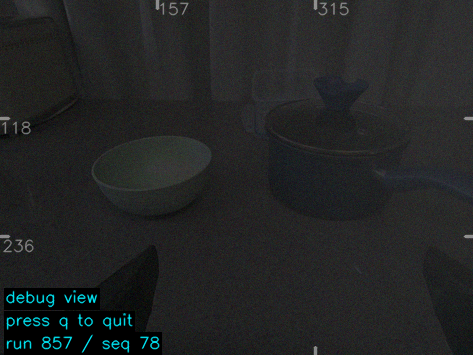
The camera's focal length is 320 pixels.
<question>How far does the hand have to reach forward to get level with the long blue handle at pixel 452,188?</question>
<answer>14.8 cm</answer>
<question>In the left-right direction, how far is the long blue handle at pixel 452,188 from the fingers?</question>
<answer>15.0 cm to the right</answer>
